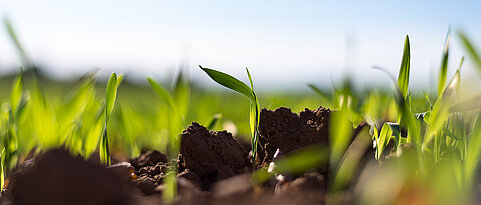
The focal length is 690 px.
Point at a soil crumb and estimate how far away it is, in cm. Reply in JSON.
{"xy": [291, 130], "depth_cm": 52.7}
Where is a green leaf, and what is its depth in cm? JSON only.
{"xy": [441, 110], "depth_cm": 45.9}
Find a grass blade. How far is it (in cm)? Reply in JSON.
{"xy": [443, 66], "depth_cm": 49.1}
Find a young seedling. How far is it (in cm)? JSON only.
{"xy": [246, 93], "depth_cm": 50.8}
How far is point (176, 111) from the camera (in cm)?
55.8
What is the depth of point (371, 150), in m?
0.516
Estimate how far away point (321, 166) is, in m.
0.478
